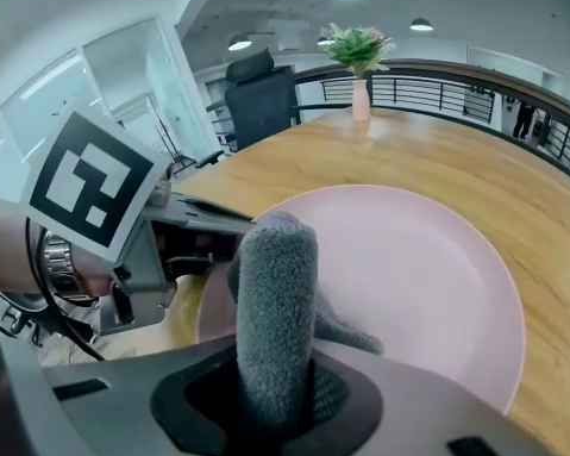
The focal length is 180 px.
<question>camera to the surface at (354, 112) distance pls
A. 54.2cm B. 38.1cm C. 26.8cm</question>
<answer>A.</answer>
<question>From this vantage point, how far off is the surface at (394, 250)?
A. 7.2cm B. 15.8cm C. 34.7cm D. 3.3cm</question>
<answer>B.</answer>
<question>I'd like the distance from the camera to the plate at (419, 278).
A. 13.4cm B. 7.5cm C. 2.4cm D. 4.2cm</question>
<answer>A.</answer>
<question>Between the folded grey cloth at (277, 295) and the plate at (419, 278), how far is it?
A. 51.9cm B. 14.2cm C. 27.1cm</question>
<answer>B.</answer>
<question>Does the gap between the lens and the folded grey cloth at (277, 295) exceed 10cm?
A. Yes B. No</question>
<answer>B.</answer>
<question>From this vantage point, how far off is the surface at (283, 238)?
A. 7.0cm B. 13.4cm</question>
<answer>A.</answer>
